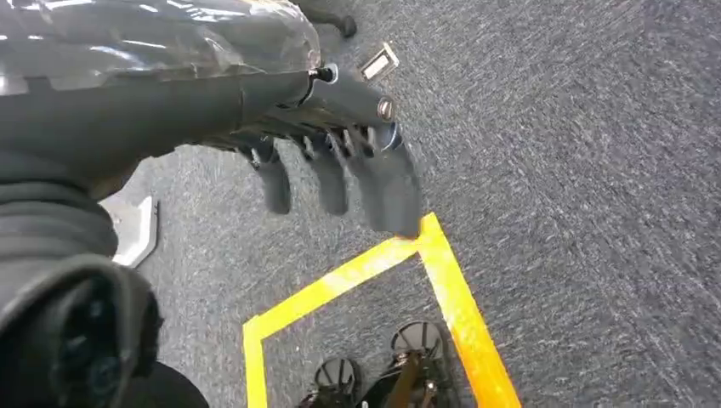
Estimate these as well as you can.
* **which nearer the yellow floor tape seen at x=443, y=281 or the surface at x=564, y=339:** The surface at x=564, y=339
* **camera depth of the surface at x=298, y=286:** 695 mm
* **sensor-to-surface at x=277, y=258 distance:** 755 mm
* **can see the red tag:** No
